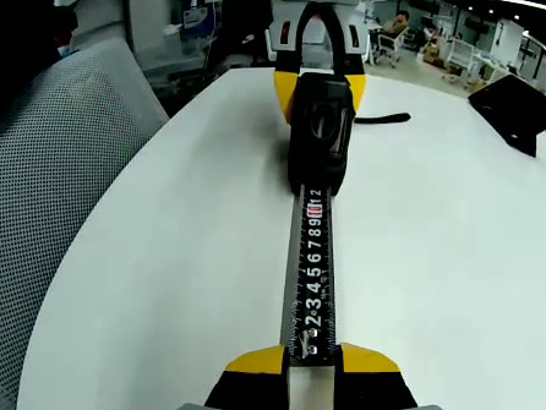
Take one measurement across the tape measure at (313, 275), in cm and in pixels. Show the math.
Physical size ≈ 2.0 cm
Edges: (295, 275), (332, 275)
Size in the image = 332 - 295 = 37 px
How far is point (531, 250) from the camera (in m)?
0.185
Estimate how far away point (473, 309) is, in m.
0.144
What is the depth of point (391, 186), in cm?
22.2
